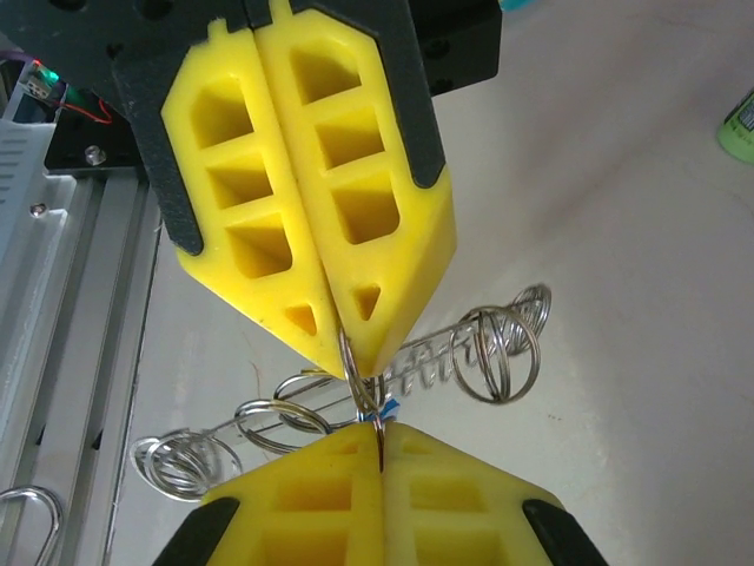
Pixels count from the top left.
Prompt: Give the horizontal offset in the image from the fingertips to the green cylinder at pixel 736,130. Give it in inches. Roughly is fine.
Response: right: 11

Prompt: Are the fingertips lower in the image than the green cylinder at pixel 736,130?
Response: yes

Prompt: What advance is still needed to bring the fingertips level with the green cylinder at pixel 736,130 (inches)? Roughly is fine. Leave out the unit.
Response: 12

